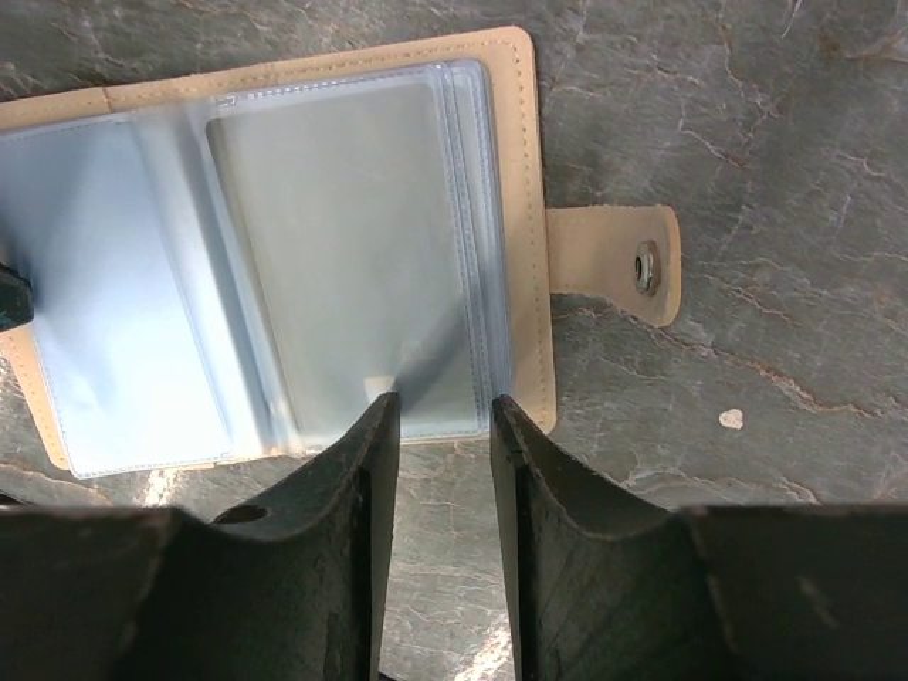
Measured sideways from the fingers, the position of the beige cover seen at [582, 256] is 35mm right.
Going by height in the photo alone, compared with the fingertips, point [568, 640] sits lower.
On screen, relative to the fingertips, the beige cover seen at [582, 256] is higher.
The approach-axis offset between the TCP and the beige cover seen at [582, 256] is 22mm.
